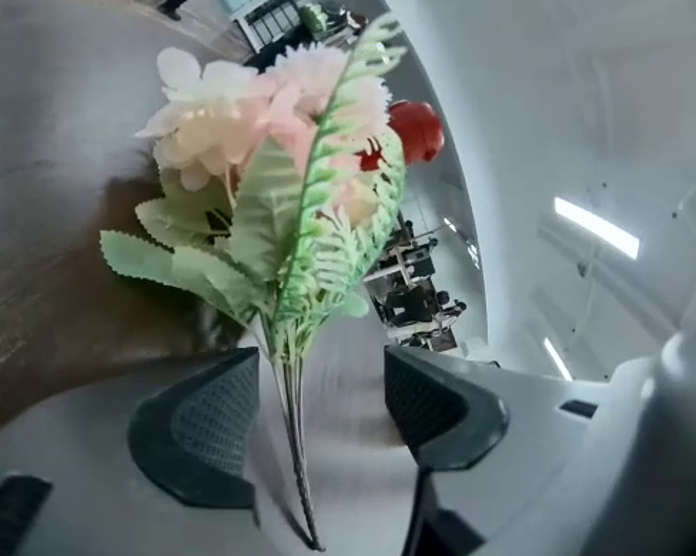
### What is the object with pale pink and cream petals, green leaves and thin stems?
It is a bouquet of flowers that appears to be artificial.

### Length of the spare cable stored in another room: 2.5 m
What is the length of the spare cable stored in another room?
The spare cable is 2.5 m long.

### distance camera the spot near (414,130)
approximately 17 cm

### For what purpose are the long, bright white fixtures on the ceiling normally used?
Lighting the room

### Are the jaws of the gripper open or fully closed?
Open

